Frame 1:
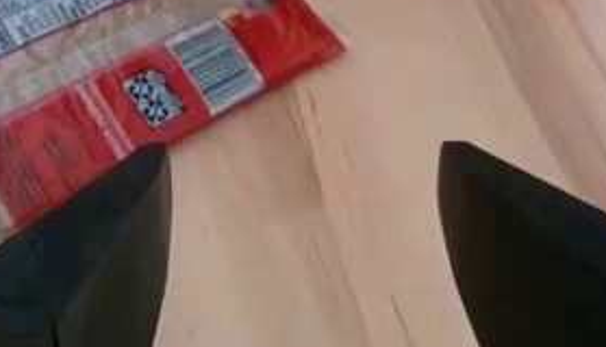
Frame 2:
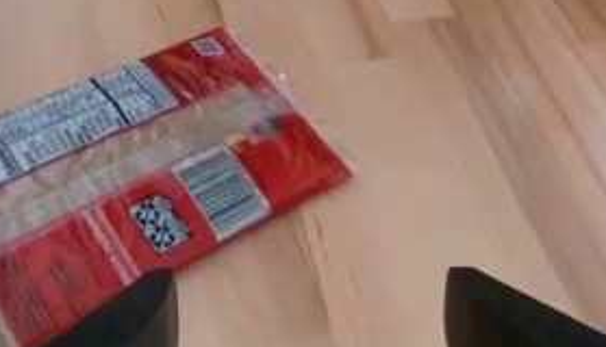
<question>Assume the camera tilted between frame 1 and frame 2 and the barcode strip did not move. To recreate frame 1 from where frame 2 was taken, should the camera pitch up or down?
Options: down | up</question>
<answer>down</answer>
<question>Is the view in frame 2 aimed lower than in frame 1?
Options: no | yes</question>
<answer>no</answer>
